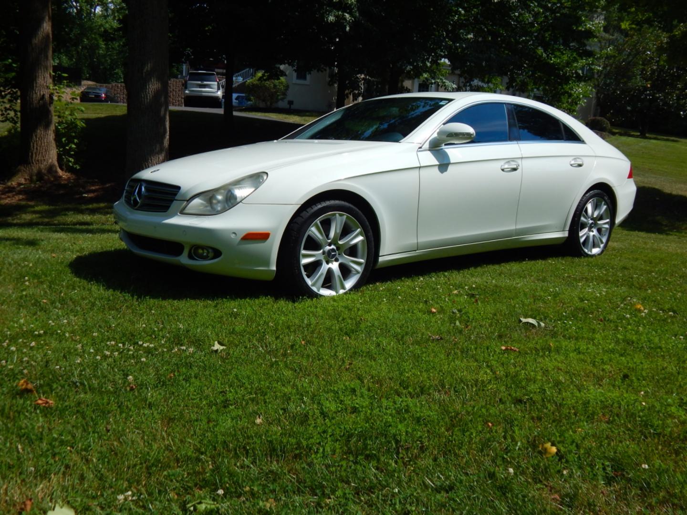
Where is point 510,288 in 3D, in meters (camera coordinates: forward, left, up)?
(5.82, -1.31, -0.25)

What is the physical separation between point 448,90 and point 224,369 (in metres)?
16.5

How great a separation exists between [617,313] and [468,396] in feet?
7.18

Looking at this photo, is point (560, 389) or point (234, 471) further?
point (560, 389)

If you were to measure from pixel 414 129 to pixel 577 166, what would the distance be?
2.02 m

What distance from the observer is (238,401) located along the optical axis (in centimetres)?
343

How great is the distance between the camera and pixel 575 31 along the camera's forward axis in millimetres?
18188

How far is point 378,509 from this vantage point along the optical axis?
2617 mm

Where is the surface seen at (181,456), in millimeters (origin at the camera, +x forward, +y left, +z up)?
(2908, 635, -781)

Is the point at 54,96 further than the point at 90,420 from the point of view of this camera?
Yes

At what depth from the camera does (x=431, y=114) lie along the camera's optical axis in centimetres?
634

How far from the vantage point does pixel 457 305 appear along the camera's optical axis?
523 centimetres

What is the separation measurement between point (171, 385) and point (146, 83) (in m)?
6.90

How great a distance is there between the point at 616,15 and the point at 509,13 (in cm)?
513

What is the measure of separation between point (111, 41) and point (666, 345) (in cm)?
2218

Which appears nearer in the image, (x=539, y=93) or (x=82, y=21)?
(x=539, y=93)

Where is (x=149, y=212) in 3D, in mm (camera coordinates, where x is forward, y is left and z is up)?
(5379, 1407, 324)

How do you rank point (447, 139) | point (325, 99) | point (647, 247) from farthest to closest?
point (325, 99), point (647, 247), point (447, 139)

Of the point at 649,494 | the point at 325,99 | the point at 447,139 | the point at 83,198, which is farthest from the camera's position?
the point at 325,99

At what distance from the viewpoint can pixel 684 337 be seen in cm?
473

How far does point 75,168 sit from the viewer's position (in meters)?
15.7

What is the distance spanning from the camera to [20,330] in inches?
165

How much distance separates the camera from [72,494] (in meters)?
2.60
